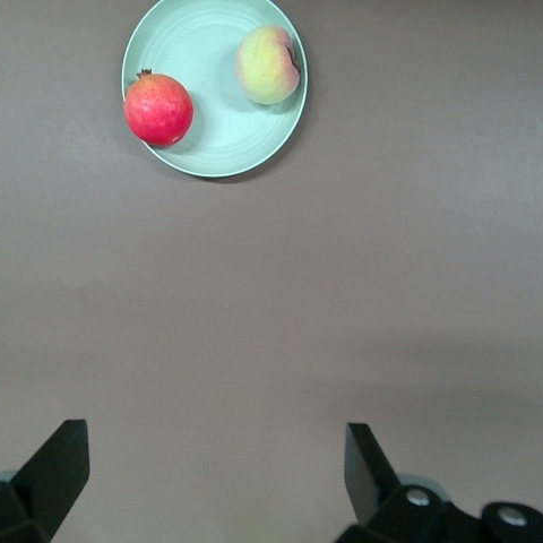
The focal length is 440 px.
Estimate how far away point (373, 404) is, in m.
0.590
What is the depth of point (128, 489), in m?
0.634
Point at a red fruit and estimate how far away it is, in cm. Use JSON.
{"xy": [157, 104], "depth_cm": 48.6}
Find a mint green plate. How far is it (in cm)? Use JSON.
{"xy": [184, 40], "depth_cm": 54.4}
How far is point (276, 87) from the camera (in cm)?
48.5
